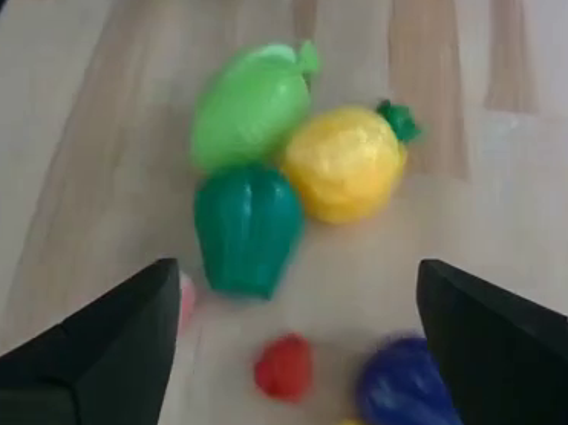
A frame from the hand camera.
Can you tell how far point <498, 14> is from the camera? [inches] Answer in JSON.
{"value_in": 12.4}

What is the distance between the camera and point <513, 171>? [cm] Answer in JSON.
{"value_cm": 26.2}

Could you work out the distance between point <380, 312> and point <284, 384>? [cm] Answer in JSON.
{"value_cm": 5.7}

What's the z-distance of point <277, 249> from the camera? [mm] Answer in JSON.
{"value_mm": 195}

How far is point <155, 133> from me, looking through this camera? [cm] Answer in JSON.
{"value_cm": 25.5}

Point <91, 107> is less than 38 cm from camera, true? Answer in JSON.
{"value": true}

